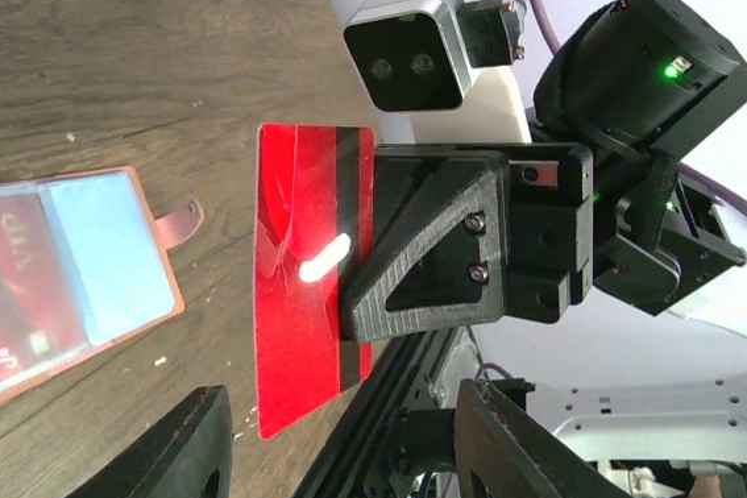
In a straight line, how far is the card holder at pixel (41, 272) from the fingertips? [centimeters]
Around 23.2 centimetres, I'd say.
In a straight line, how far is the red card at pixel (314, 239) from the fingertips? [centimeters]
Around 6.5 centimetres, I'd say.
